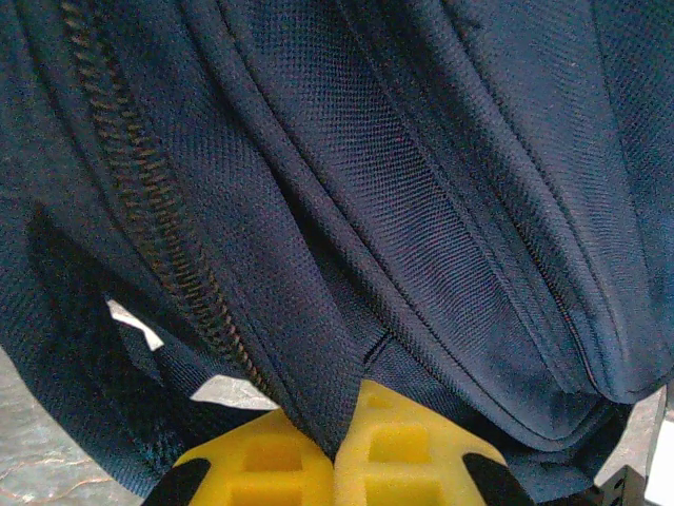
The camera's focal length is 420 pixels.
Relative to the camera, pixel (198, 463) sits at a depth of 0.063 metres.
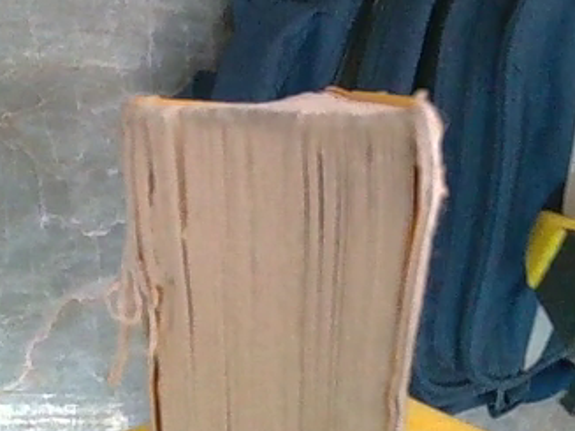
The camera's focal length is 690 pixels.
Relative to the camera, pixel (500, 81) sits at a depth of 0.317 metres.
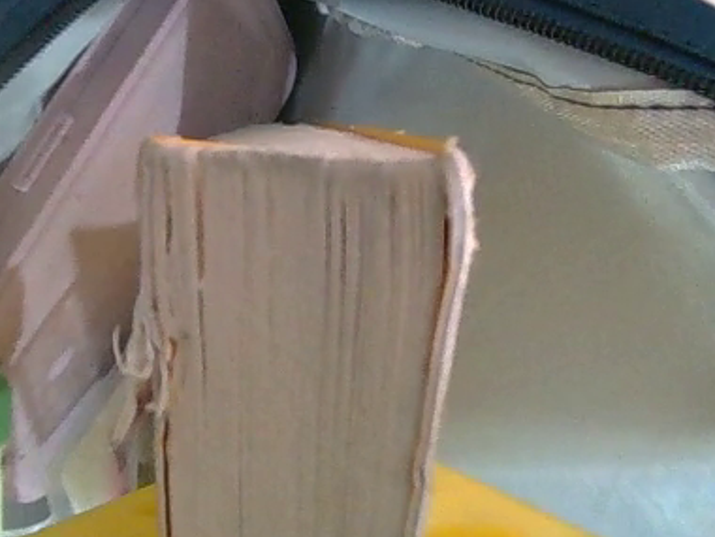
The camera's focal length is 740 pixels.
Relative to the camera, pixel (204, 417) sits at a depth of 0.052 metres.
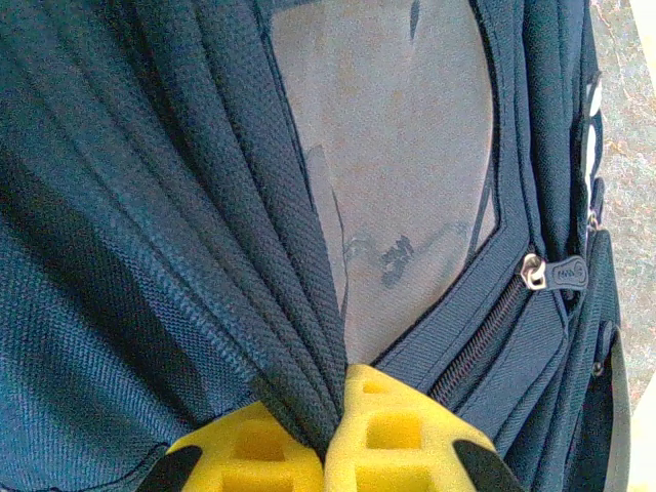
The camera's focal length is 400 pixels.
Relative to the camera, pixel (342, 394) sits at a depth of 0.080 metres.
